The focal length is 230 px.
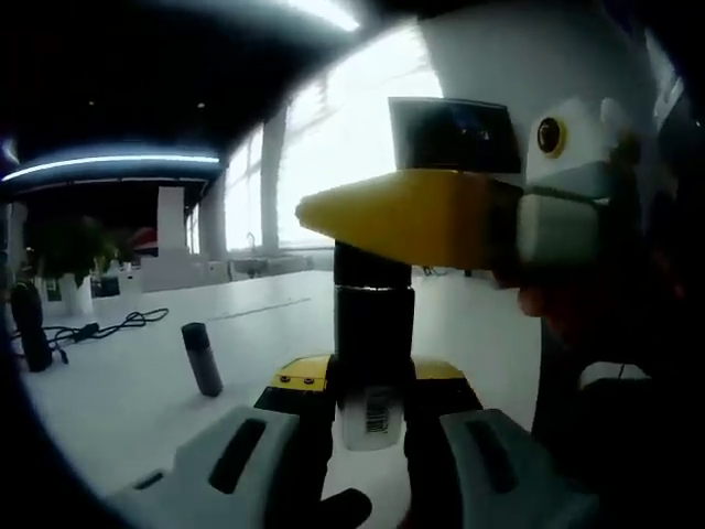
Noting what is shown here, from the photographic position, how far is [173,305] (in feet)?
1.808

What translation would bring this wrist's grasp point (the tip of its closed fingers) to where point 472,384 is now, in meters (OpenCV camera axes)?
(0.121, 0.087, 0.075)

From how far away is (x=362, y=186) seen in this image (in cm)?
6.6

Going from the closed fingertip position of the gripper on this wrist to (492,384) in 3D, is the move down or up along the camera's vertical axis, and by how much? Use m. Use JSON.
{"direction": "down", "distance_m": 0.086}

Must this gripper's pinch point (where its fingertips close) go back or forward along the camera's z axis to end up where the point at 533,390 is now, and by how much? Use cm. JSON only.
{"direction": "forward", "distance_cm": 2.8}

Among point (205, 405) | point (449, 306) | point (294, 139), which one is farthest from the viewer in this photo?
point (294, 139)

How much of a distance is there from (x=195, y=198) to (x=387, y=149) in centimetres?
475.0

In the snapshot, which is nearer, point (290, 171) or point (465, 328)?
point (465, 328)

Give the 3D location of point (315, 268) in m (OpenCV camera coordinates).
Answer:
(-0.384, 0.118, 1.953)

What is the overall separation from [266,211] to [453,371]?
268.4 cm

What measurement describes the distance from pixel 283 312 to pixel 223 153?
4092mm

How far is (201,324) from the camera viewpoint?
0.627 feet

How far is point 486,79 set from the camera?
860 mm

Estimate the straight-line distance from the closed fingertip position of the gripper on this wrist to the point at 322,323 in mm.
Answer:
340

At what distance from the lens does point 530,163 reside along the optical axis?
0.116 metres

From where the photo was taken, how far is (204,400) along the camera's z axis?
175mm

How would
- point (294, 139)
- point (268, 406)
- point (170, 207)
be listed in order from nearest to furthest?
1. point (268, 406)
2. point (294, 139)
3. point (170, 207)

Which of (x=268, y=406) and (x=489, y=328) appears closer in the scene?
(x=268, y=406)

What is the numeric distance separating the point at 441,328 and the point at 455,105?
3.104ft

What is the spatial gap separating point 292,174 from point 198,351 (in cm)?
216.4

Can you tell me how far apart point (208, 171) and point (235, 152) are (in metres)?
1.006

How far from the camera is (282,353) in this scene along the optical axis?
0.311 meters

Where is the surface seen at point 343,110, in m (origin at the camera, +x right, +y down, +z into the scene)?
(-0.142, -1.153, 1.615)

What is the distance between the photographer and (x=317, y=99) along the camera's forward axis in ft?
5.926

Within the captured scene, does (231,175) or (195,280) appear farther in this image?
(231,175)

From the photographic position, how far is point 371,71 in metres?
1.392

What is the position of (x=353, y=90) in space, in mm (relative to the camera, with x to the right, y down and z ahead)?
(-62, -1306, 1531)
